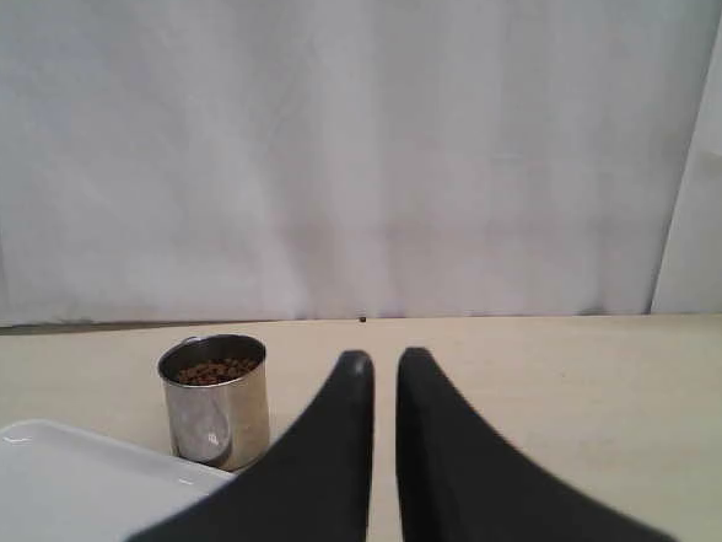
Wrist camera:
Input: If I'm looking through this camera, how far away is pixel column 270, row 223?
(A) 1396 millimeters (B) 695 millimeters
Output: B
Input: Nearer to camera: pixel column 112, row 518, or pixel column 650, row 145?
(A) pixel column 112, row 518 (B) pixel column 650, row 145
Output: A
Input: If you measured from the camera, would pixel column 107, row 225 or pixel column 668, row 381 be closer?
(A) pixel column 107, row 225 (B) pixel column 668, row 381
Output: B
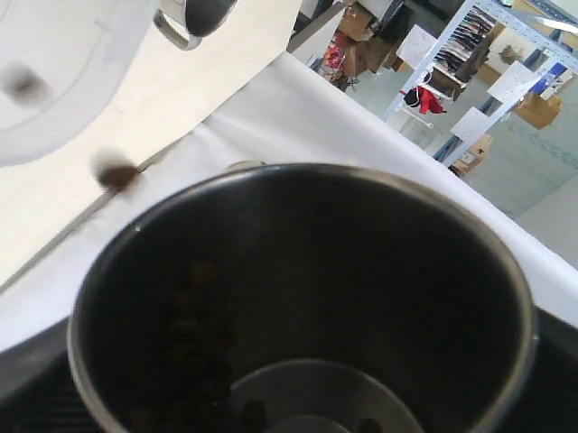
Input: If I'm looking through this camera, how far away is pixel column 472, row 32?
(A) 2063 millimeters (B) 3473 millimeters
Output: B
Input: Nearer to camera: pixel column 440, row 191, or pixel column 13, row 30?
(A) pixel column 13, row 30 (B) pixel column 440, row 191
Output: A
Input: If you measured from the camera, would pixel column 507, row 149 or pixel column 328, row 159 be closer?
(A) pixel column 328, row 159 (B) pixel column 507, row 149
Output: A
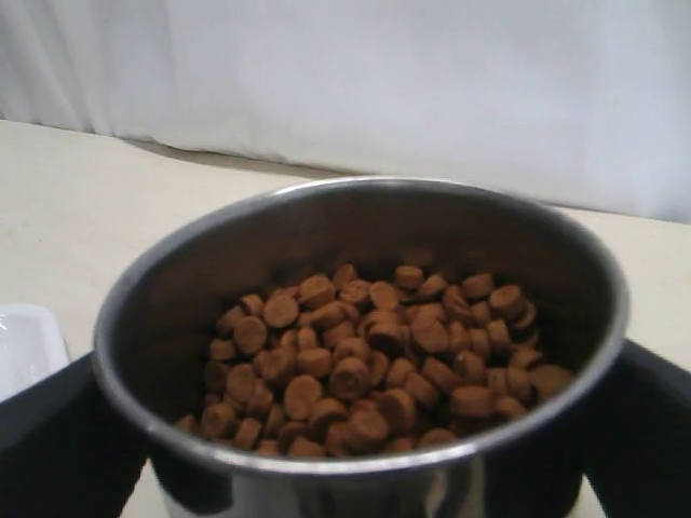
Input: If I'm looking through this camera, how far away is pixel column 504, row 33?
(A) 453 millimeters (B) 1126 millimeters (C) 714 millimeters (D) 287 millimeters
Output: D
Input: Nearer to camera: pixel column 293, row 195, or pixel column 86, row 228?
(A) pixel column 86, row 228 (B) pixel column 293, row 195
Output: B
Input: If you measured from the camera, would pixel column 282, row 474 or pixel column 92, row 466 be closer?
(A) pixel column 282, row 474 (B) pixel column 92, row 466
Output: A
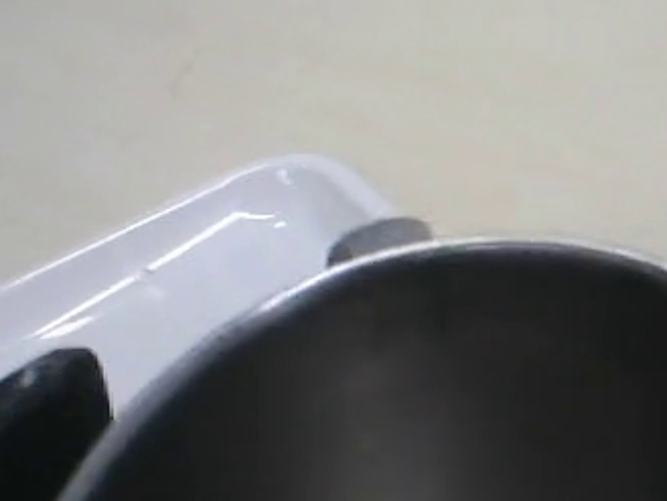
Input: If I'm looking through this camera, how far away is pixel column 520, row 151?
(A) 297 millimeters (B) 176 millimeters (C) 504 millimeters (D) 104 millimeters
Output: A
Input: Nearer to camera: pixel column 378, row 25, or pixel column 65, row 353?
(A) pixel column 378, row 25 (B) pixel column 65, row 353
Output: B
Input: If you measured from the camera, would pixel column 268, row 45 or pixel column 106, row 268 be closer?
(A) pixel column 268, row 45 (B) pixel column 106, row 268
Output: B
